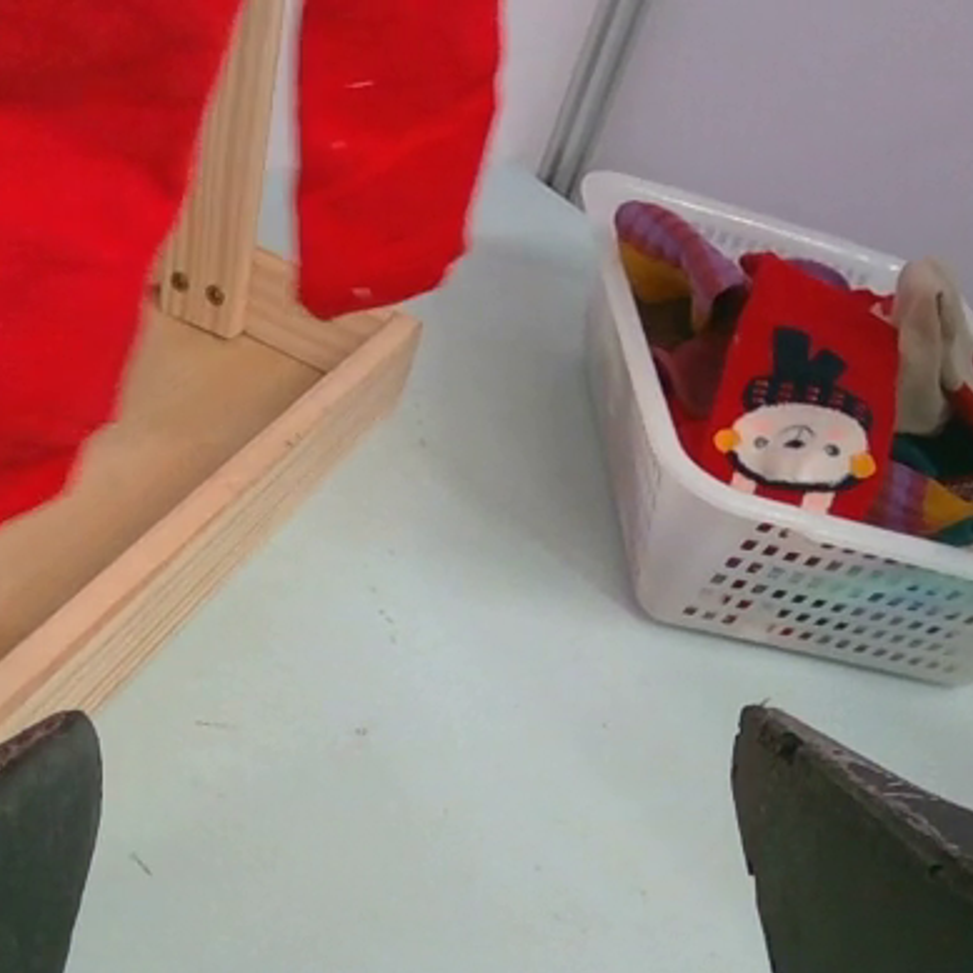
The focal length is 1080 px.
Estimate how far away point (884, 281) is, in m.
0.72
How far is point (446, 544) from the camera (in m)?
0.53
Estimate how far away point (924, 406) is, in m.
0.54
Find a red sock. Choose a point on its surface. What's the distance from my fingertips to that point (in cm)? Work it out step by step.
Where the fingertips would meet: at (417, 733), depth ≈ 14.9 cm
Red sock: at (396, 56), depth ≈ 27.1 cm
Ahead = object depth − fingertip depth = 27.1 − 14.9 = 12.2 cm
Right of the fingertips ≈ -0.7 cm
Down from the fingertips ≈ -15.6 cm
Straight-line distance = √(ahead² + right² + down²) = √(12.2² + (-0.7)² + (-15.6)²) = 19.8 cm
